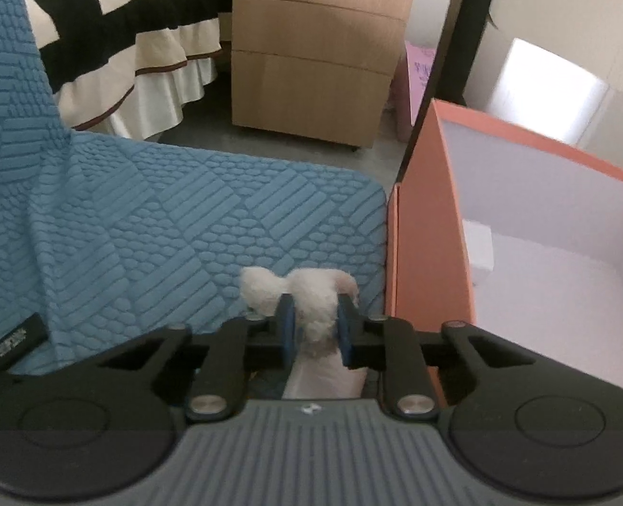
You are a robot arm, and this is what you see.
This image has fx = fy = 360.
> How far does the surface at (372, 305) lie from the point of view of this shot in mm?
Roughly 255 mm
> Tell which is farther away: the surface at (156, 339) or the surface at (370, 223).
The surface at (370, 223)
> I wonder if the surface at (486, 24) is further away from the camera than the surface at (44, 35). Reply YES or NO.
NO
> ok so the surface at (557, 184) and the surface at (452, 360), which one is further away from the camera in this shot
The surface at (557, 184)
